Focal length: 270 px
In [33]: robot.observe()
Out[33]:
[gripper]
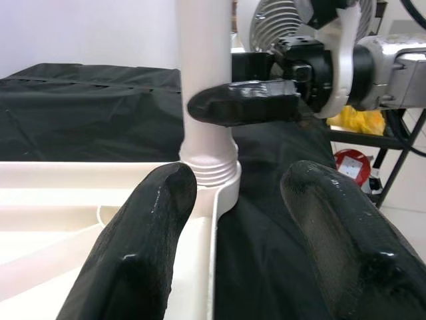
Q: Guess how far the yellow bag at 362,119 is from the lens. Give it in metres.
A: Estimated at 0.826 metres.
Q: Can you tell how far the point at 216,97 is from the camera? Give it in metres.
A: Depth: 0.180 metres.
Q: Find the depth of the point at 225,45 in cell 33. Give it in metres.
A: 0.180 metres, roughly.
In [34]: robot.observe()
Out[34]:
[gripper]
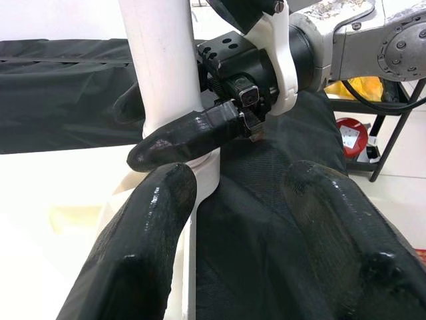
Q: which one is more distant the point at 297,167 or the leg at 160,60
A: Looks like the leg at 160,60.
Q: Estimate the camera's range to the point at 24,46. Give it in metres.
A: The camera is 0.520 metres from the point at 24,46.
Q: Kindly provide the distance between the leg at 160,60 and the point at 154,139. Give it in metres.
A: About 0.045 metres apart.
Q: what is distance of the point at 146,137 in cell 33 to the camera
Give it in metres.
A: Close to 0.348 metres.
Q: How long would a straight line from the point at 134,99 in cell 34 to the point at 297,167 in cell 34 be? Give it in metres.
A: About 0.143 metres, straight-line.
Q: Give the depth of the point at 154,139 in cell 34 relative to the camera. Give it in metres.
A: Somewhere near 0.154 metres.
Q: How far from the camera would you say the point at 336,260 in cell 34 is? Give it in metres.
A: I'd say 0.065 metres.
